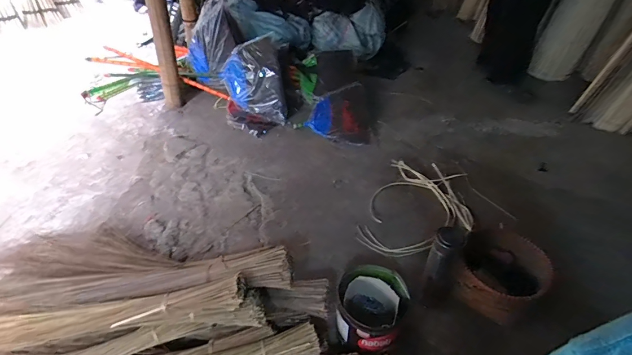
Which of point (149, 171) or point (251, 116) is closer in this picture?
point (149, 171)

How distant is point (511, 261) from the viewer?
37.68 inches

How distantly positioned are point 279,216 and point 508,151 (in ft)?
3.044

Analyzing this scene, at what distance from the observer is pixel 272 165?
4.496 feet

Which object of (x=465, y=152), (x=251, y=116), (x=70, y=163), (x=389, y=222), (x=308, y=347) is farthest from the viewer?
(x=70, y=163)

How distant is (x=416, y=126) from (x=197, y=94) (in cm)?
105.9

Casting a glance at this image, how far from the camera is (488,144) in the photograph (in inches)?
56.44

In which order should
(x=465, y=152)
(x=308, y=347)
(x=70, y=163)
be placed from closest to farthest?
(x=308, y=347), (x=465, y=152), (x=70, y=163)

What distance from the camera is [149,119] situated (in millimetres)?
2386

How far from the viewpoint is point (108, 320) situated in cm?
75.4

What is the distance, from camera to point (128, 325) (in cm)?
75.7

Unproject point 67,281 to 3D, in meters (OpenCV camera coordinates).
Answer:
(-0.580, 0.243, 0.856)

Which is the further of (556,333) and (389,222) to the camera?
(389,222)

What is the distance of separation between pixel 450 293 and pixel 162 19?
149.9 cm

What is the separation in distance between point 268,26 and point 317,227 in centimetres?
135.8

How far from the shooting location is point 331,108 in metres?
1.578

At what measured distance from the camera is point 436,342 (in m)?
0.832

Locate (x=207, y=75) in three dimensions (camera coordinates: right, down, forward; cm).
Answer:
(-51.5, -48.3, 173.7)

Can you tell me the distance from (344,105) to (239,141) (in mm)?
485

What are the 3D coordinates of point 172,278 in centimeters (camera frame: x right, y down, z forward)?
(-30.3, 21.3, 77.5)

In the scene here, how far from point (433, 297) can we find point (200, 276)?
558 mm

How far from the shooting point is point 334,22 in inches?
85.14
